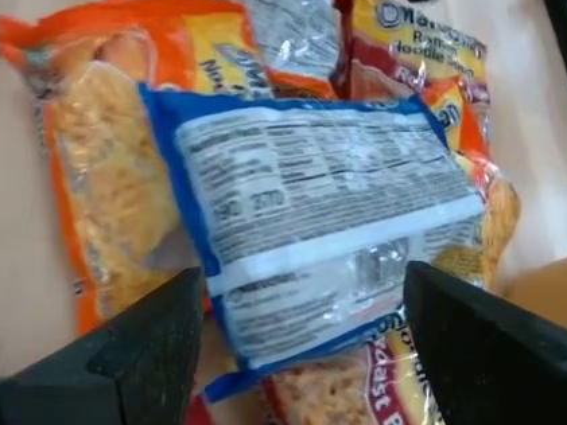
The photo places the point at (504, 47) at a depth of 16.4 in.
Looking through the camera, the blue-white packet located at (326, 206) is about 6.4 in away.
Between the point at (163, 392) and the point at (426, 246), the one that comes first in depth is the point at (163, 392).
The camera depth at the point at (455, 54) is 11.8 in.
